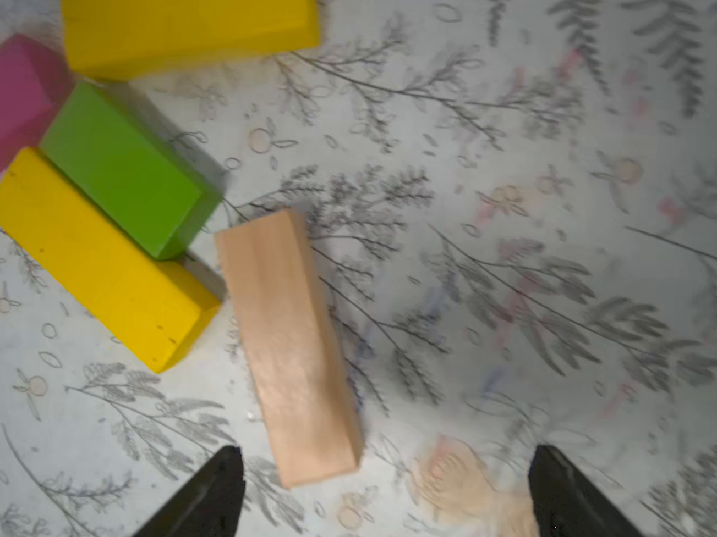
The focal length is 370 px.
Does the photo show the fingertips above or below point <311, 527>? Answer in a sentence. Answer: In the photo, the fingertips are above point <311, 527>.
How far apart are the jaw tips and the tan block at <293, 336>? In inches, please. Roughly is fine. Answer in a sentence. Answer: The separation between the fingertips and the tan block at <293, 336> measures 2 inches.
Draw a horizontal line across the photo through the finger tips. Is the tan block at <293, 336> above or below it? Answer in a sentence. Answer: The tan block at <293, 336> appears above the finger tips in the photo.
